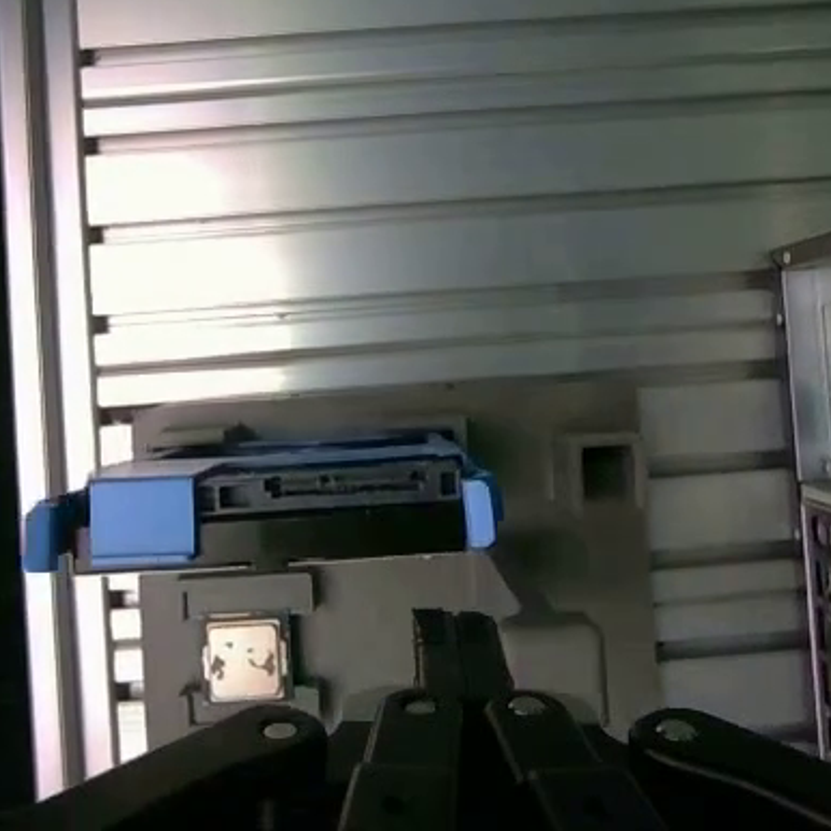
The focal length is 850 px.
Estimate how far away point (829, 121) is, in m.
0.381
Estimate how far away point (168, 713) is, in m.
0.354
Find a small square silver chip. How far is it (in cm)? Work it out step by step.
Location: (244, 649)
Endpoints: (203, 659), (287, 659)
Size in pixels = 287 - 203 = 84 px
True size ~ 3.4 cm
Depth = focal length * true size / size in pixels = 850 * 3.4 / 84 = 34.4 cm
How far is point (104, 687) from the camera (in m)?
0.366
